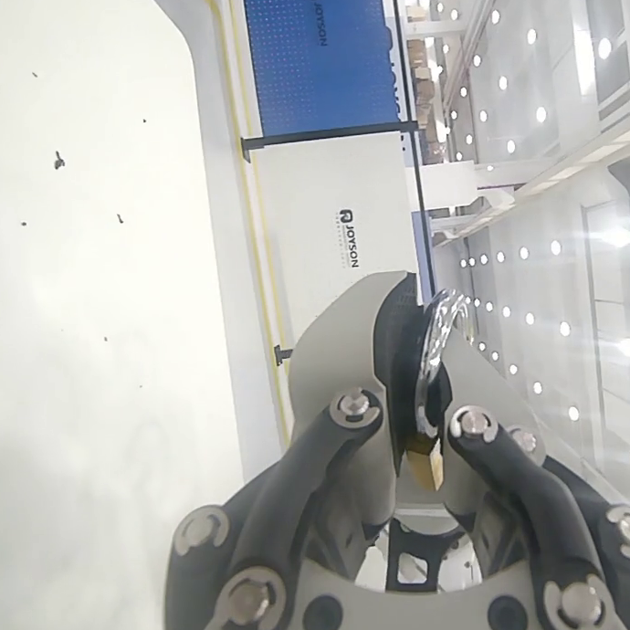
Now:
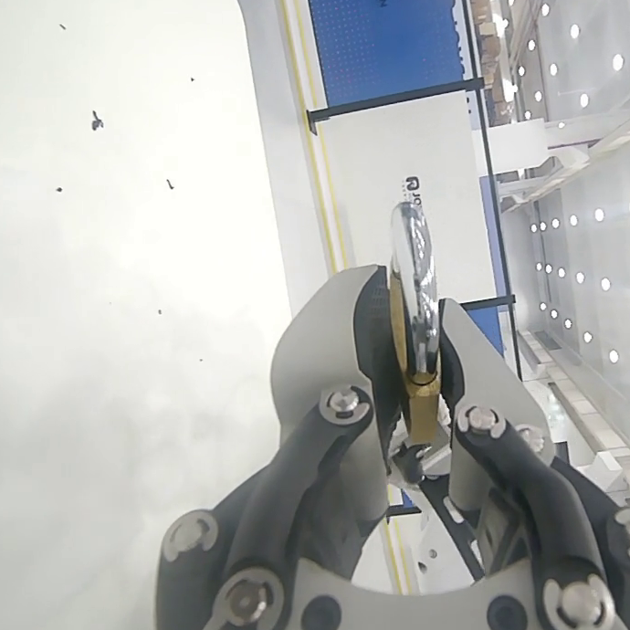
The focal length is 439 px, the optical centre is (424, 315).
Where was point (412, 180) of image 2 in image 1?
[346, 212]
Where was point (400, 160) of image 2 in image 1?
[335, 192]
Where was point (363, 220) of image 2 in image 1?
[297, 249]
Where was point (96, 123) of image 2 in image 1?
[58, 163]
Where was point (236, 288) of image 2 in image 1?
[176, 318]
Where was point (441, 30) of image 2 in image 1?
[378, 71]
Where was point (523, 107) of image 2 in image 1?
[455, 148]
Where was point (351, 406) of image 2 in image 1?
moved
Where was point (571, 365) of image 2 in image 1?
hidden
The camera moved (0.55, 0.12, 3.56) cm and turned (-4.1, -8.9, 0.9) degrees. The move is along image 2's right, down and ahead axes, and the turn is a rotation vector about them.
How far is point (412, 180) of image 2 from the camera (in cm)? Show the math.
Match in image 1: (346, 212)
Lens distortion: small
With the camera's turn undone = (346, 212) rotated by (4.1, 8.9, -0.9) degrees = (412, 181)
Disparity in y = 181 - 180 = 1 px, too small to triangulate
Depth by eye ≈ 277.8 cm
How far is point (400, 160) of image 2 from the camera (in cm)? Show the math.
Match in image 1: (335, 192)
Lens distortion: small
With the camera's turn undone = (335, 192) rotated by (4.1, 8.9, -0.9) degrees = (401, 161)
Disparity in x = 401 - 400 = 1 px, too small to triangulate
Depth by eye ≈ 287.2 cm
